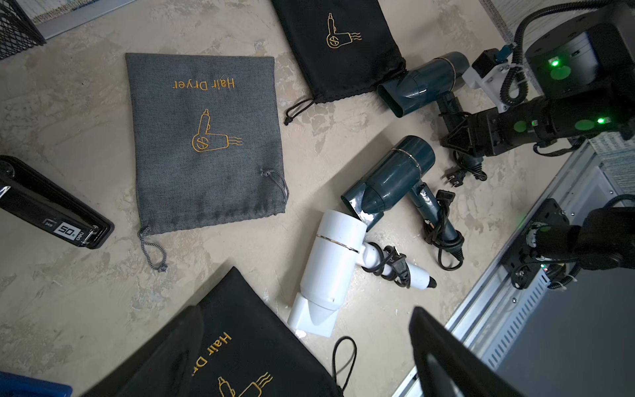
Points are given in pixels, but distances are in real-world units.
distance pixel 513,135 to pixel 505,73 - 8.5 cm
camera depth of pixel 79,177 - 29.3 cm
pixel 450,335 depth - 7.9 cm
pixel 509,232 camera range - 45.2 cm
camera-to-pixel 379,143 distance - 40.6 cm
camera-to-pixel 380,16 distance - 43.2 cm
